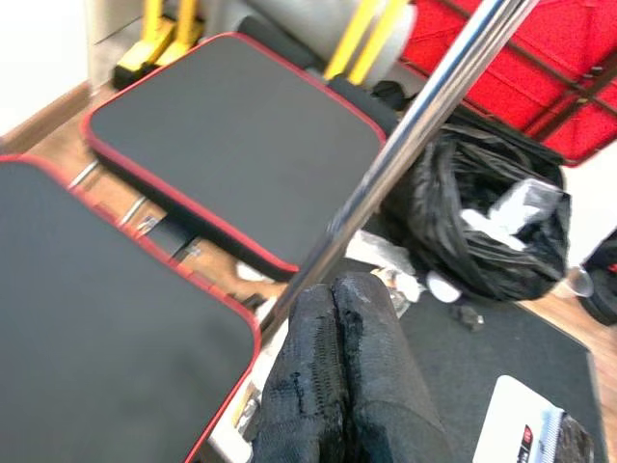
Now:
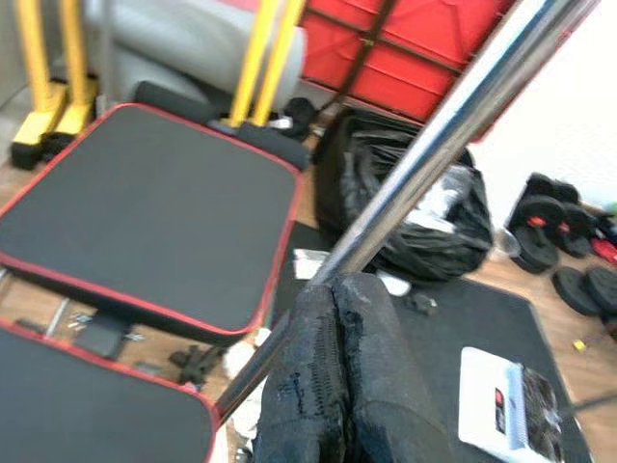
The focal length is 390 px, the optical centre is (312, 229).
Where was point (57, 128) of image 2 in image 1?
[157, 61]
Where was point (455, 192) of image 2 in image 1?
[536, 210]
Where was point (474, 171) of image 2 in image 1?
[564, 194]
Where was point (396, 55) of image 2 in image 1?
[507, 54]
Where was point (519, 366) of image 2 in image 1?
[560, 410]
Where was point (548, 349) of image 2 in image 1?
[597, 406]
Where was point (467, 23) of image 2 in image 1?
[600, 30]
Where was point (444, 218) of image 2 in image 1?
[516, 235]
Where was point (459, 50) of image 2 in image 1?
[582, 60]
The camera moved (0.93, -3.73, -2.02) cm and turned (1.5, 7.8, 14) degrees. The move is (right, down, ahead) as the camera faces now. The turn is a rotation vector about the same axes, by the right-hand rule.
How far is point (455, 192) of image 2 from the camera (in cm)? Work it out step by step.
In image 1: (536, 210)
Lens distortion: small
With the camera's turn undone = (536, 210) rotated by (-1.5, -7.8, -14) degrees = (461, 177)
Shift in y = 177 − 192 = -15 px
Pixels from centre = 177 − 229 = -52 px
Depth = (focal length × move down − pixels from centre × move ahead) ÷ shift = (390 × (-3.73) − (-52) × (-2.02)) ÷ (-15) = (-1454.7 − 105.04) ÷ (-15) = -1559.74 ÷ (-15) = 104.0 cm
